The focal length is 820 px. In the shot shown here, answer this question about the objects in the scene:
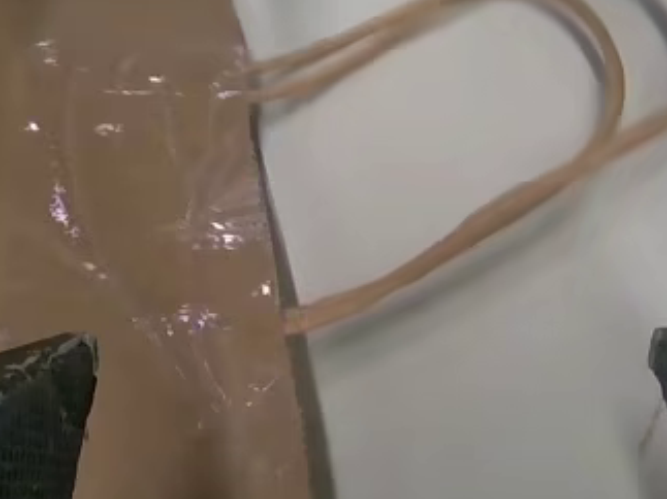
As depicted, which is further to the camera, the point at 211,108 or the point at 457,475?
the point at 211,108

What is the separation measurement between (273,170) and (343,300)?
0.041 metres

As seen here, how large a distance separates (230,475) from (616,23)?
0.122 m

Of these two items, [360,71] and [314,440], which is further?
[360,71]

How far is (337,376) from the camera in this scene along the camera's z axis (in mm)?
158

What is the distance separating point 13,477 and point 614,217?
0.391ft

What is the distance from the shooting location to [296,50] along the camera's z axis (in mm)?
202

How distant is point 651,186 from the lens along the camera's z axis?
0.156 meters

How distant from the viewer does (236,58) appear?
0.660ft

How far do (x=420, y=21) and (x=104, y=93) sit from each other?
75mm

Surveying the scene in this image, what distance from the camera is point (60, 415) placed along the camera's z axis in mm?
88

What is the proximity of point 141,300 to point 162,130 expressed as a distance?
4.3 cm

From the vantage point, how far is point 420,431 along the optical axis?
14.8 cm

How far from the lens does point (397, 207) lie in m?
0.173

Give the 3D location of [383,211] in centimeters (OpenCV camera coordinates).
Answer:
(1.0, -0.8, 17.4)

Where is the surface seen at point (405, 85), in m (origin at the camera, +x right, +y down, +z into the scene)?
(0.016, -0.037, 0.189)

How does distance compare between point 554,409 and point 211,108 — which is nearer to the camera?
point 554,409

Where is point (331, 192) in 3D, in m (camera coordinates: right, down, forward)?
(-0.001, -0.012, 0.181)

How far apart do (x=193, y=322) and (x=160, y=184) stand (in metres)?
0.034

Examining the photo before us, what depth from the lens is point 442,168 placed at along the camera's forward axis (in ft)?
0.572

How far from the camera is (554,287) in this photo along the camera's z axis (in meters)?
0.153
